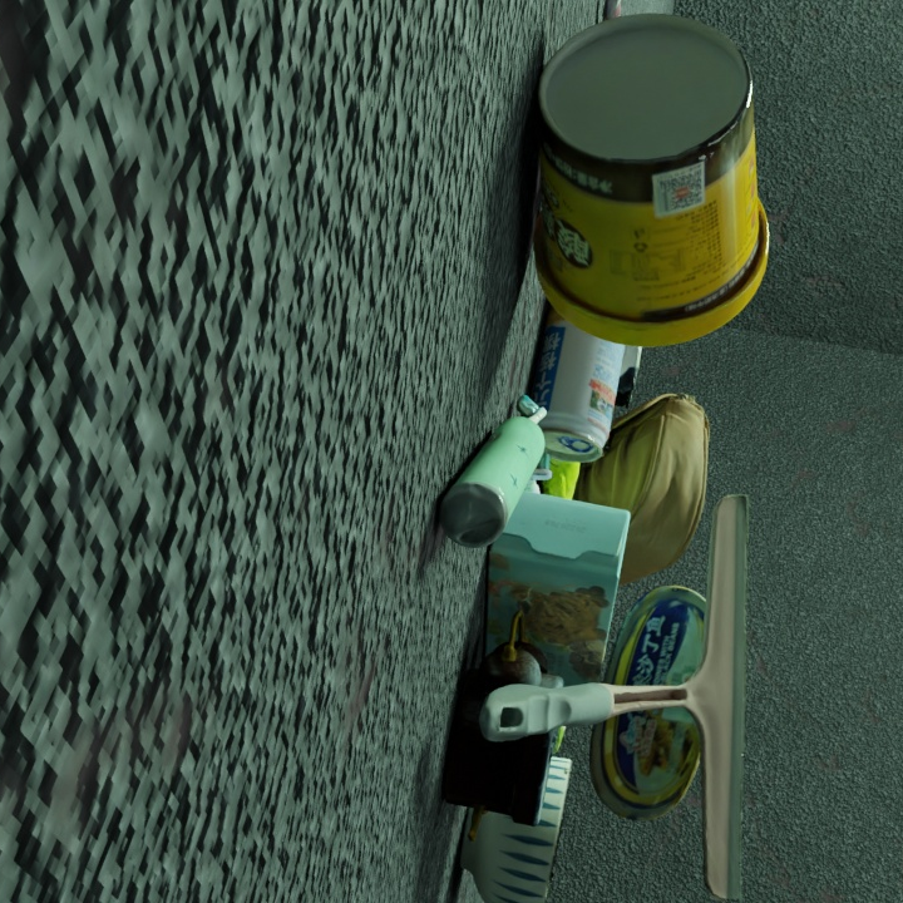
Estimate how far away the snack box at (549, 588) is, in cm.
70.7
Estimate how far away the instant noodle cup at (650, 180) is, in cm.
54.1
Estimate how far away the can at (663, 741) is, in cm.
73.2
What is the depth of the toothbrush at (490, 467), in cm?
53.5
